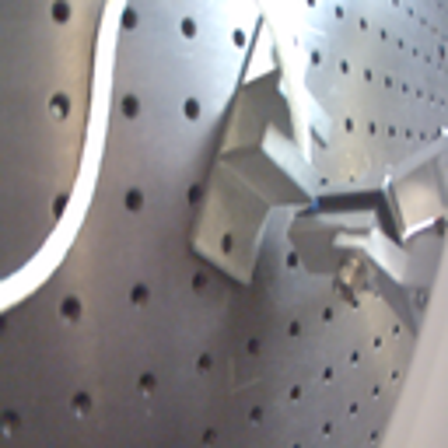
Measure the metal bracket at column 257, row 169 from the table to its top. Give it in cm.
2.8 cm.
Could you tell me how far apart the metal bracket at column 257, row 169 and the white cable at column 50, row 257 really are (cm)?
7.5 cm.
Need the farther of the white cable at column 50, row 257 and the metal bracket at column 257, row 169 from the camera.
The metal bracket.
